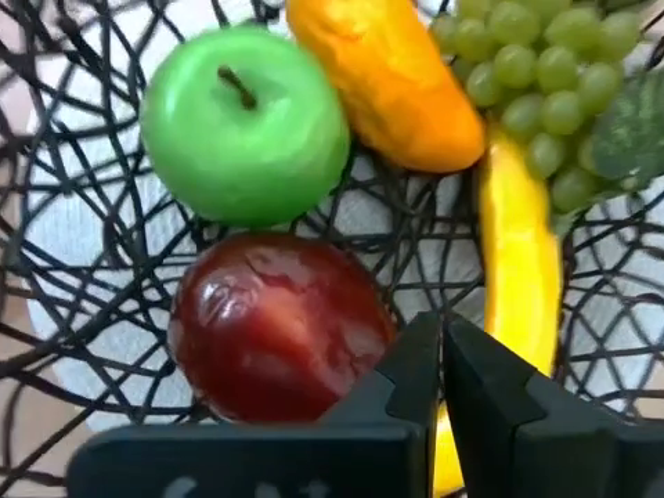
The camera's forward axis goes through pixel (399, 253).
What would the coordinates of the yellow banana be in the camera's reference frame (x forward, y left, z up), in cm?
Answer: (20.2, -5.5, 0.5)
